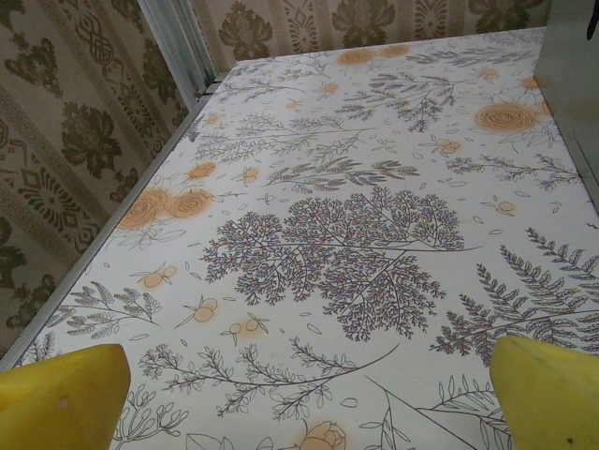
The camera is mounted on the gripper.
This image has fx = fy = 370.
point (265,203) z distance from camera - 25 cm
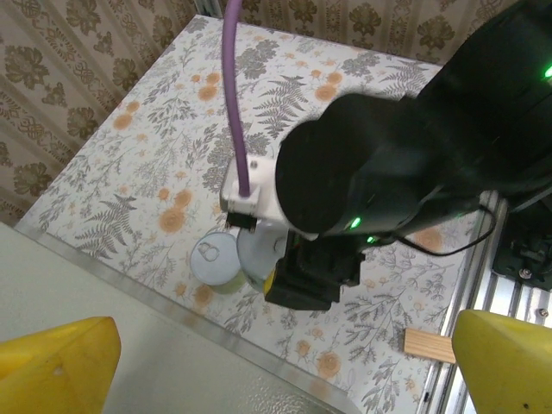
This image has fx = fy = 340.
point (172,323) z distance from camera - 13 cm
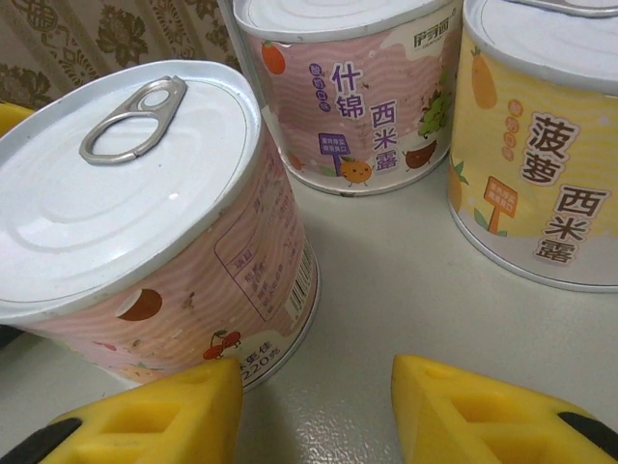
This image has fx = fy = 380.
point (471,33) z distance from camera - 8 cm
